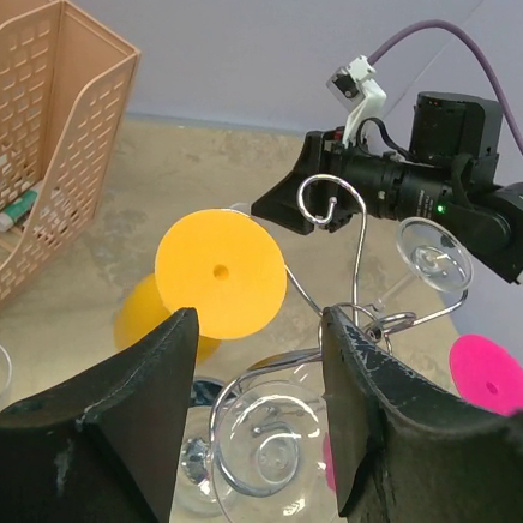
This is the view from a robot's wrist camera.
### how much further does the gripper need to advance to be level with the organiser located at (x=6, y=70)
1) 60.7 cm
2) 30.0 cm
2

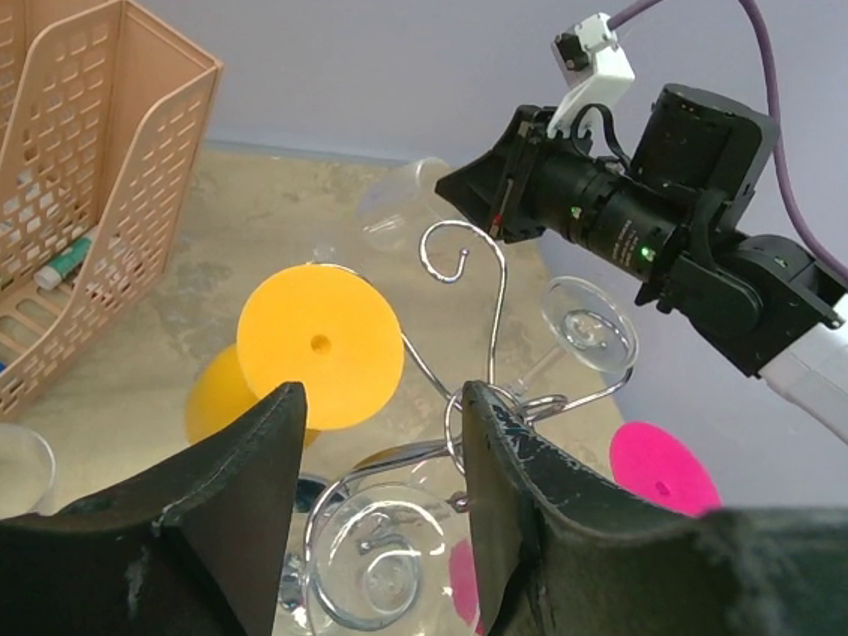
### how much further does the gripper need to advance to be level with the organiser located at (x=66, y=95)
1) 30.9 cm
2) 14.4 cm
1

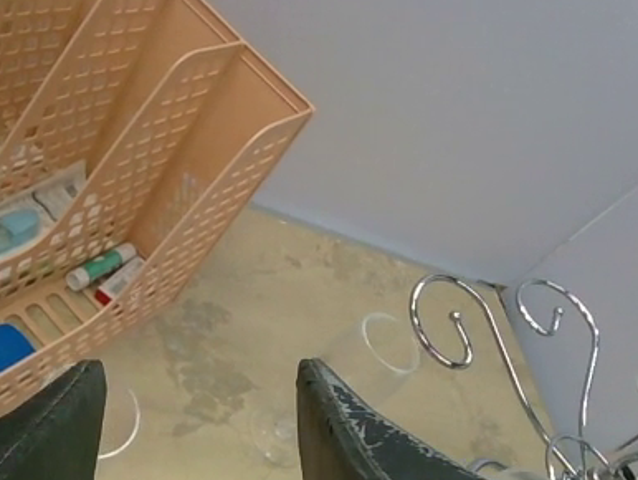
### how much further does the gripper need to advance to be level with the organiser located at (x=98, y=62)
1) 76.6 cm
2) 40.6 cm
2

